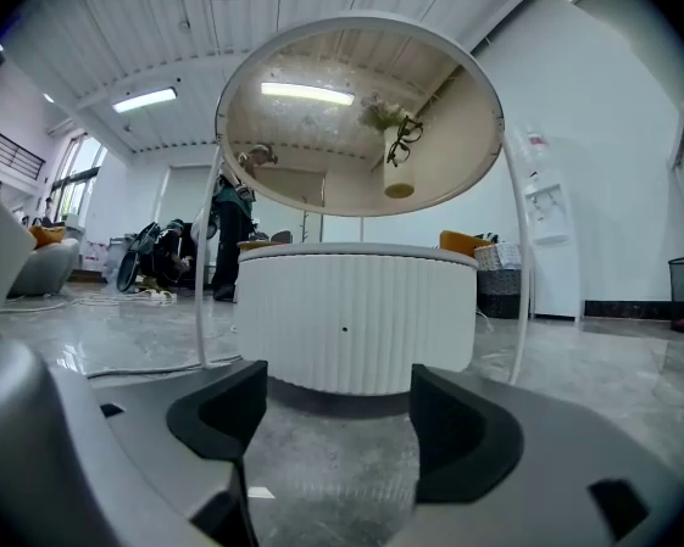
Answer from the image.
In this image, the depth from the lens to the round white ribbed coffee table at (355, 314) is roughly 7 in.
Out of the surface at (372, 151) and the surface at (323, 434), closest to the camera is the surface at (323, 434).
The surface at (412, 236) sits 98 in from the camera.
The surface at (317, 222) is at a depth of 140 in.
